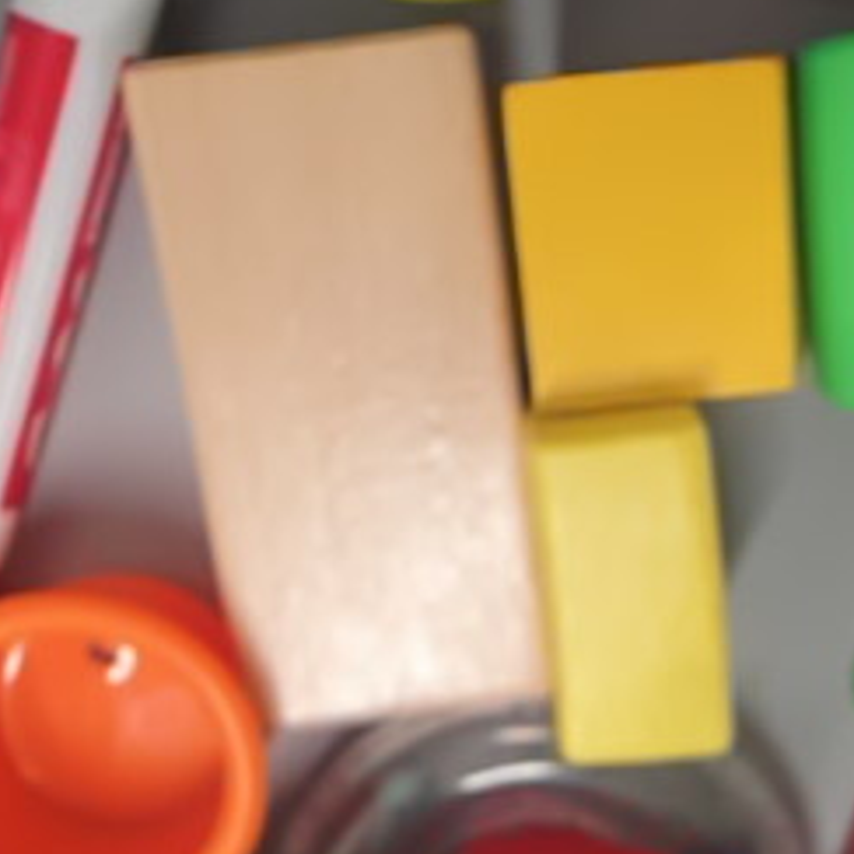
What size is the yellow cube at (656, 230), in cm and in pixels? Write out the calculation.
Real size ≈ 4.0 cm
Opposite edges: (643, 72), (670, 400)
Size in the image = √((670 - 643)² + (400 - 72)²) = 329 px
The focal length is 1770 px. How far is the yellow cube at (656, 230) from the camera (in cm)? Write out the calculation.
Distance from the camera = focal length · real size / size in the image = 1770 · 4.0 / 329 = 21.5 cm
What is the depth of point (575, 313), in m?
0.223
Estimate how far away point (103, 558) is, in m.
0.265
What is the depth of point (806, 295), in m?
0.233
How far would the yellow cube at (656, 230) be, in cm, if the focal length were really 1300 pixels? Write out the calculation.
Distance from the camera = focal length · real size / size in the image = 1300 · 4.0 / 329 = 15.8 cm
